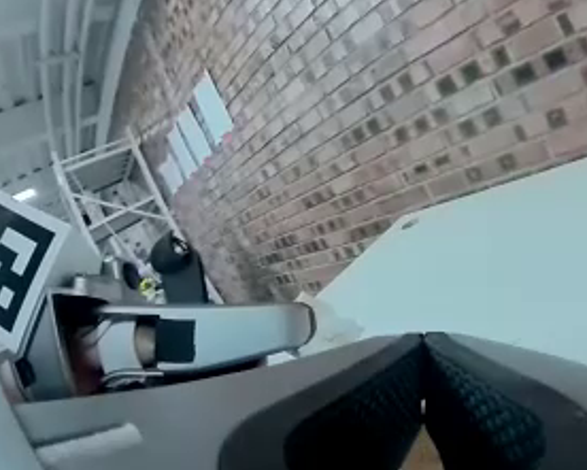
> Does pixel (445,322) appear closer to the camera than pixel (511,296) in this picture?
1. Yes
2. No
2.
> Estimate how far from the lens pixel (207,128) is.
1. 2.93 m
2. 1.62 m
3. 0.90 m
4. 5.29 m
2.
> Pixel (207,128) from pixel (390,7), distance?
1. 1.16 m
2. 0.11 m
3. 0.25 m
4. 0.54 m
1.
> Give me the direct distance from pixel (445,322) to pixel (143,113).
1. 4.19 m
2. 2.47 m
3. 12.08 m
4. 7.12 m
2.
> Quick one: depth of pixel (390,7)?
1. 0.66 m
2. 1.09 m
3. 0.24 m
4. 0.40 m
1.
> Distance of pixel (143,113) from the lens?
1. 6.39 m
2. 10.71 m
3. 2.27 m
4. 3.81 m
3.
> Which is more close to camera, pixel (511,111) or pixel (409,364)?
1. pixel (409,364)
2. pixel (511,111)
1.
